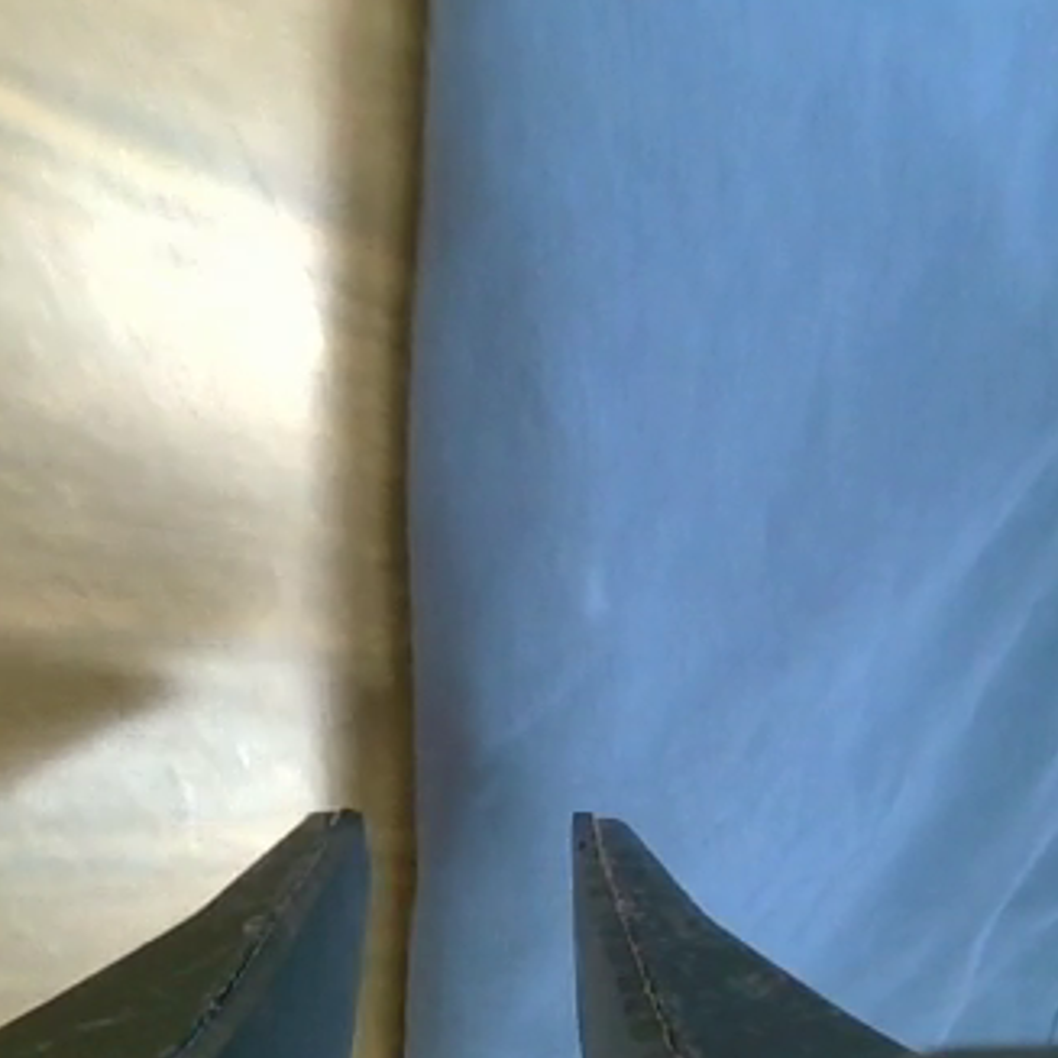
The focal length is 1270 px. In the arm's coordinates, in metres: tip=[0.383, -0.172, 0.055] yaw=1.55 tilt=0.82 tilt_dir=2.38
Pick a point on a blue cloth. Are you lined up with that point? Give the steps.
Blue cloth: at (884, 409)
Spot straight below the gripper: (310, 743)
Error right in the picture ≈ 0.092 m
Error up in the picture ≈ 0.043 m
Picture right, in the arm's axes = (cos(yaw), sin(yaw)) = (cos(1.55), sin(1.55)) = (0.021, 1.000)
Picture up, in the arm's axes = (-sin(yaw), cos(yaw)) = (-1.000, 0.021)
Move = error right · picture right + error up · picture up = 0.092 · (0.021, 1.000) + 0.043 · (-1.000, 0.021) = (-0.041, 0.093) m
New position = tip + move = (0.383, -0.172) + (-0.041, 0.093) = (0.342, -0.079) m
Distance to move = √((-0.041)² + 0.093²) = 0.102 m
Lined up (within 0.02 m)? 0.102 ≥ 0.02, so no
